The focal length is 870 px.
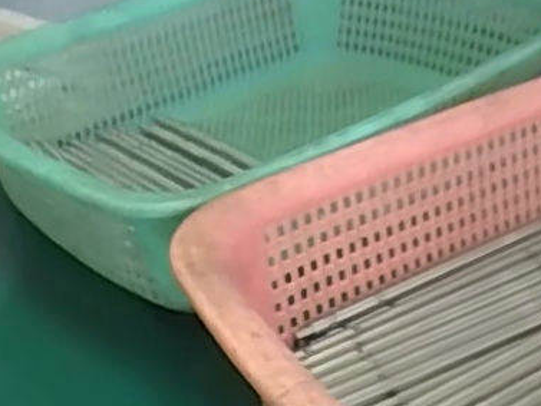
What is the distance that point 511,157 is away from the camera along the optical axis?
0.362 m

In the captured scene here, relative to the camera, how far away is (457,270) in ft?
1.158

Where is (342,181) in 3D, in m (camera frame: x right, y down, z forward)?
(0.026, -0.008, 0.321)

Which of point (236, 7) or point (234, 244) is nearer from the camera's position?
point (234, 244)

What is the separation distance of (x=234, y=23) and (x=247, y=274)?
282 millimetres

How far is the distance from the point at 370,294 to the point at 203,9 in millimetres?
255

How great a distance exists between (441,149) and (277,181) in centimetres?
7.0

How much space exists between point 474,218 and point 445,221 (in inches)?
0.60

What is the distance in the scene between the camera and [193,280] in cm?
25.7

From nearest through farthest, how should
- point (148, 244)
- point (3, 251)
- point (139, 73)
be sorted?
point (148, 244) → point (3, 251) → point (139, 73)

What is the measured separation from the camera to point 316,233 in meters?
0.318

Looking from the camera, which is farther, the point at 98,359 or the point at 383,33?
the point at 383,33

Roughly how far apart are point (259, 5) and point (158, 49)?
72 mm

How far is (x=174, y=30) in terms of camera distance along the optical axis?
0.520 meters

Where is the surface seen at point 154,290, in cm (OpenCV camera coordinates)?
(-4.8, 3.6, 35.6)

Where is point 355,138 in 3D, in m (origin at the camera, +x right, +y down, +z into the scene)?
(0.032, -0.025, 0.334)

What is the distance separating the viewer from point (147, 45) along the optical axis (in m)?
0.515

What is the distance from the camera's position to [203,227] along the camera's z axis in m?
0.284

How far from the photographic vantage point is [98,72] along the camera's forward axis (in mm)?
503

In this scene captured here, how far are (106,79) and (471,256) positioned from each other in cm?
25.2

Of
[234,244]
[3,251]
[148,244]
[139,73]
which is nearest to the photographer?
[234,244]

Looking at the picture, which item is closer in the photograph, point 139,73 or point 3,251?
point 3,251

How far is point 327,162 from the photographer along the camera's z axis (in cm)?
32.5
